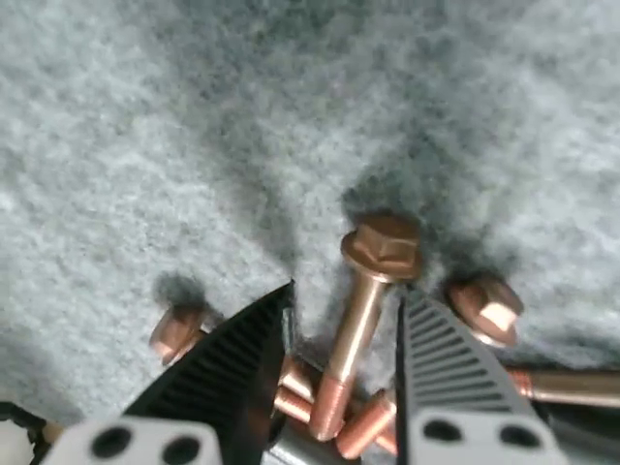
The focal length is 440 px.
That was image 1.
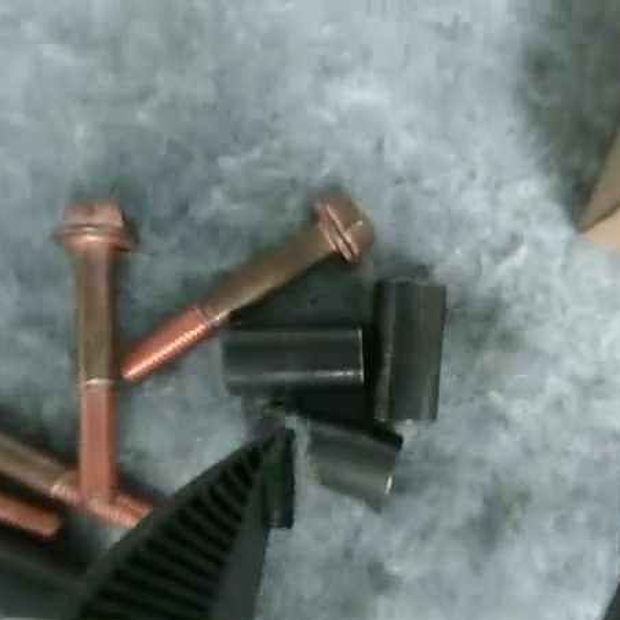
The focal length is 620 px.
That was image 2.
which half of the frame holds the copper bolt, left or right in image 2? left
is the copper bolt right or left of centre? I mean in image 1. right
